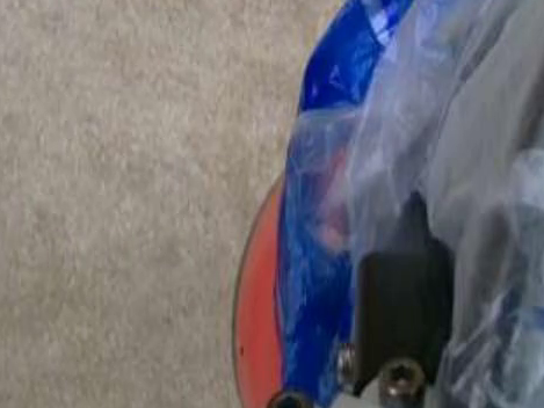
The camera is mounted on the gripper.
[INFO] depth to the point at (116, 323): 45.2 cm.
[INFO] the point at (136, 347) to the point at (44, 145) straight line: 13.9 cm.
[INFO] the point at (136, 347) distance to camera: 45.1 cm.
